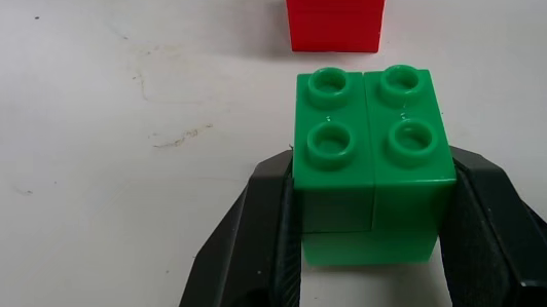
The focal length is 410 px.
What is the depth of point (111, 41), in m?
0.15
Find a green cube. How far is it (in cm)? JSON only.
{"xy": [332, 154], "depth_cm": 7.9}
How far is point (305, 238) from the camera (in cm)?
9.4
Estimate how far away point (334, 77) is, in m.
0.09
